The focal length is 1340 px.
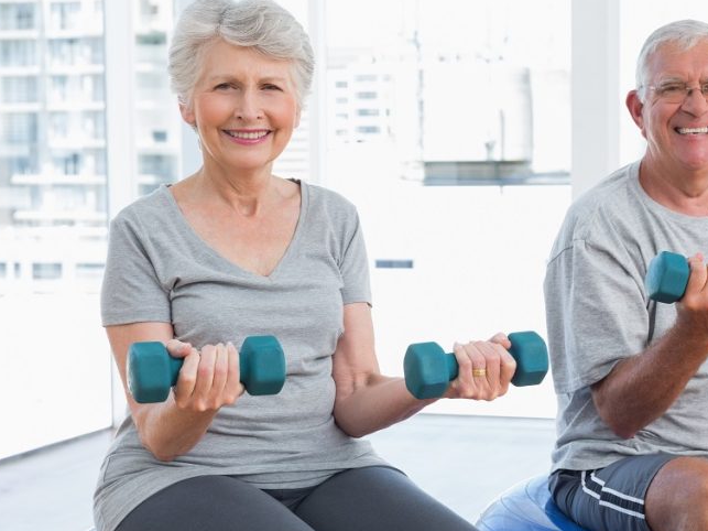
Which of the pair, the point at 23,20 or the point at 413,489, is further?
the point at 23,20

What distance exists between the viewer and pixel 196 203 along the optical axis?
1771 mm

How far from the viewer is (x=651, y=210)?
193 centimetres

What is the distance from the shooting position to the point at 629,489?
1.76 meters

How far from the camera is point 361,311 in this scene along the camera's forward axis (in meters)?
1.83

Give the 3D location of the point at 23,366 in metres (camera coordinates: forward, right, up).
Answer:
(4.34, -1.06, -0.32)

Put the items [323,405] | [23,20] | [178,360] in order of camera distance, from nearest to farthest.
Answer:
[178,360]
[323,405]
[23,20]

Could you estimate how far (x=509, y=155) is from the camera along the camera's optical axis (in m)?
4.60

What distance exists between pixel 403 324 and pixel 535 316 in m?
0.48

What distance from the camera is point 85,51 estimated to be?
4.62 m

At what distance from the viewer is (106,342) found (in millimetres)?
4718

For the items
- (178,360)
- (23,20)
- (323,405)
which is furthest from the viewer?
(23,20)

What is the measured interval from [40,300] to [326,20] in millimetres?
1394

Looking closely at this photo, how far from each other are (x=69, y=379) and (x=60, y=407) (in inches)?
4.2

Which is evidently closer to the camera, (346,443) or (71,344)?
(346,443)

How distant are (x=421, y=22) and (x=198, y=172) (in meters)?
2.98

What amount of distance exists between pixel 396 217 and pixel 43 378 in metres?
1.32

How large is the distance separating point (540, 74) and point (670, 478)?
9.91 feet

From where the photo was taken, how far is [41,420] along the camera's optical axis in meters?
4.38

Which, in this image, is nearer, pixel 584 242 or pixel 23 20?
pixel 584 242

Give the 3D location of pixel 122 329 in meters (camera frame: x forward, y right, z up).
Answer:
(1.67, -0.29, -0.08)

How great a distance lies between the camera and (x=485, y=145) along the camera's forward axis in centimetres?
463

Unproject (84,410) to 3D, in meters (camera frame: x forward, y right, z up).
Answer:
(4.58, -0.91, -0.49)
